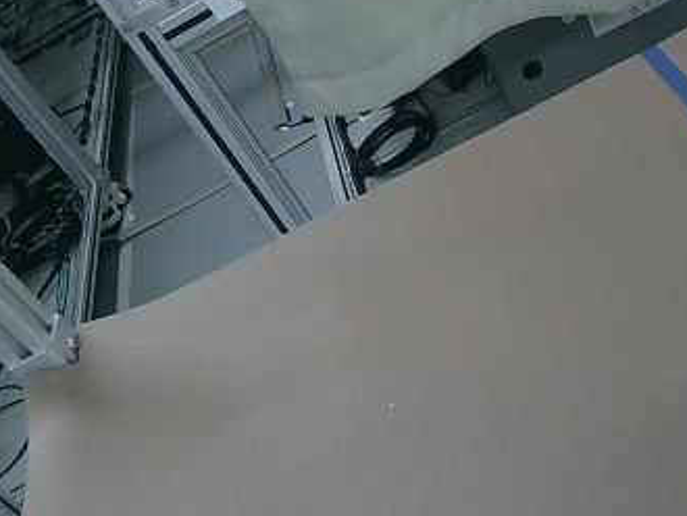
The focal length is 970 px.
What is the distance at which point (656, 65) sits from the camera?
522 millimetres

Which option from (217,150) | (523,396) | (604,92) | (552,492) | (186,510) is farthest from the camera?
(217,150)

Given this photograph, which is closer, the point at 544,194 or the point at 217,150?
the point at 544,194

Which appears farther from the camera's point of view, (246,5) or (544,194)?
(246,5)

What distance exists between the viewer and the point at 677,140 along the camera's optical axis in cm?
47.4

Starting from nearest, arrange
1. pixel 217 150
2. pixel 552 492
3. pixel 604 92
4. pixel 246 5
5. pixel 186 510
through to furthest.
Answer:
pixel 552 492 < pixel 186 510 < pixel 604 92 < pixel 246 5 < pixel 217 150

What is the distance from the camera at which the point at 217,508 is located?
1.489 ft

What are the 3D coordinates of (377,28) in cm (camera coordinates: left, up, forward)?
(-3.9, 26.0, 108.8)

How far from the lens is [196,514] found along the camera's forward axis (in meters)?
0.458

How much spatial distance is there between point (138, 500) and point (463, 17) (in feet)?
2.572

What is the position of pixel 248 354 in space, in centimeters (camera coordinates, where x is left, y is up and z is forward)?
(5.1, -5.2, 52.3)

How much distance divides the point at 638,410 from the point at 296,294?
0.217 metres

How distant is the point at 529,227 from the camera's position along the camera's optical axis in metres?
0.483

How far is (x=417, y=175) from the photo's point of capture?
0.561 meters

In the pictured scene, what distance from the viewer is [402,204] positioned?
55.0 cm

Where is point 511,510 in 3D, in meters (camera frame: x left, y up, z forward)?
(-0.065, -0.098, 0.375)

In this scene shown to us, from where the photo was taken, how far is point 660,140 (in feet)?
1.576

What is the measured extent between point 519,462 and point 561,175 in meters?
0.172

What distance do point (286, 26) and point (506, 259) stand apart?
663 mm

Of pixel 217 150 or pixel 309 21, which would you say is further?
pixel 217 150

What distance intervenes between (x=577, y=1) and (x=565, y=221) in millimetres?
678

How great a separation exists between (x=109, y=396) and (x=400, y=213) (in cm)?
19.7

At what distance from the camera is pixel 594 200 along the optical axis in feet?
1.552
